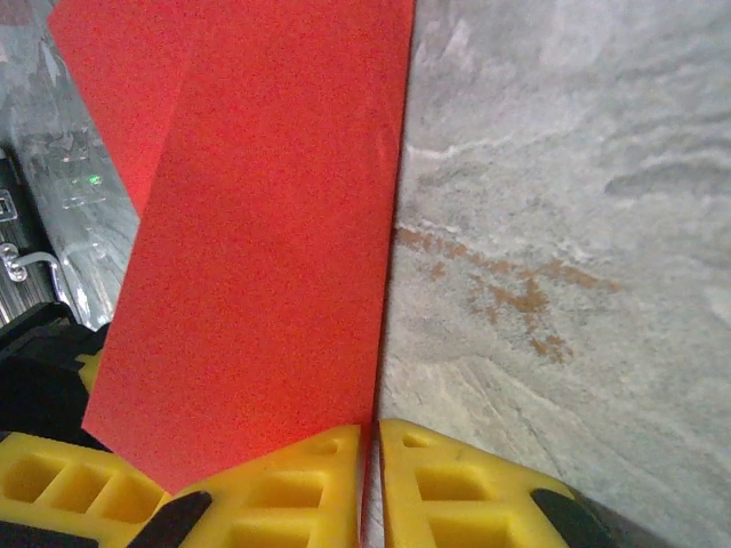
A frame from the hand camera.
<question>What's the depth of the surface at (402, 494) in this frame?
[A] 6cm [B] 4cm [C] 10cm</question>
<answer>[A]</answer>
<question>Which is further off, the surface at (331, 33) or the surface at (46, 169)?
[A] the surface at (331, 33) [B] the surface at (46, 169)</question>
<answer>[B]</answer>
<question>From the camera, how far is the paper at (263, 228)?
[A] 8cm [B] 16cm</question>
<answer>[A]</answer>
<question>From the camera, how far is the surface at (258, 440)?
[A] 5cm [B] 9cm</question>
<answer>[B]</answer>
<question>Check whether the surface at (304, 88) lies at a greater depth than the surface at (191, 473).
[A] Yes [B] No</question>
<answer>[B]</answer>
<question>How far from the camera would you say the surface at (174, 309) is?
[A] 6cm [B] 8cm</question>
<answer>[B]</answer>
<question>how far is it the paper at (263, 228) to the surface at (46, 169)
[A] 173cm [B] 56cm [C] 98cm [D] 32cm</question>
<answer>[D]</answer>
